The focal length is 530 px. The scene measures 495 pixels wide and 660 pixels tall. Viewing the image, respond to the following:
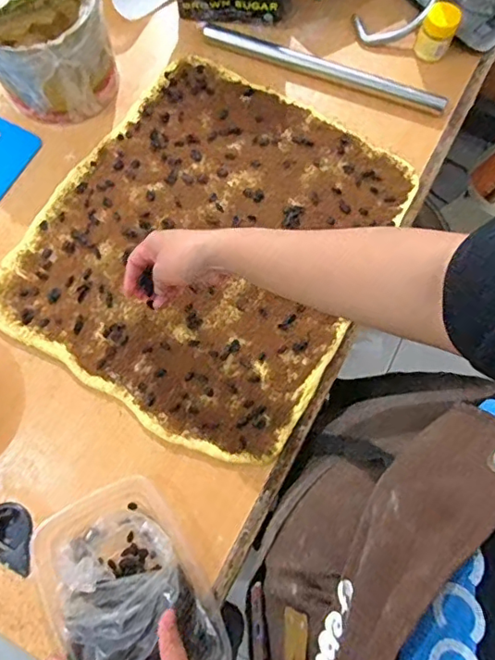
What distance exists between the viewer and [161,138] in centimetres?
69.4

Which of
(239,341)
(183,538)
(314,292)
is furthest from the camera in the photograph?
(239,341)

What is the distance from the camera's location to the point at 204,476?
1.959ft

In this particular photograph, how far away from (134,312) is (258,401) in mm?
181

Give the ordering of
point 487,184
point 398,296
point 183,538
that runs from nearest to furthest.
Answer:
1. point 398,296
2. point 183,538
3. point 487,184

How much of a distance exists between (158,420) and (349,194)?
1.196ft

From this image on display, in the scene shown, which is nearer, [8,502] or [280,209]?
[8,502]

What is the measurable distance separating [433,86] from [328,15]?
17.6 cm

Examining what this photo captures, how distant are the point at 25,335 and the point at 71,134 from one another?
0.280m

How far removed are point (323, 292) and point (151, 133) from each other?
38.0 centimetres

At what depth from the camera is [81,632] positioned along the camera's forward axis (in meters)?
0.500

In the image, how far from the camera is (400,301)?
423mm

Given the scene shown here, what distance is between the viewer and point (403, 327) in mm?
433

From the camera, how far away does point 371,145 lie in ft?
2.302

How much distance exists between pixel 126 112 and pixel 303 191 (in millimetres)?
261

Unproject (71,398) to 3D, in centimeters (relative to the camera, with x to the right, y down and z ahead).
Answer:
(-20.3, 7.9, 61.4)

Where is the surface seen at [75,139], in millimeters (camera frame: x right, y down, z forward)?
(-229, -253, 699)

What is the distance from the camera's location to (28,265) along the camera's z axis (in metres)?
0.646

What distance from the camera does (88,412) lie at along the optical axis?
61.0 centimetres

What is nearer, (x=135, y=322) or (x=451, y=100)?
(x=135, y=322)

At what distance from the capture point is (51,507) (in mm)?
586

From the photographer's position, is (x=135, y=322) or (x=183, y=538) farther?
(x=135, y=322)

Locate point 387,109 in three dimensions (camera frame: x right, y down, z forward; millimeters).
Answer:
(190, -300, 723)
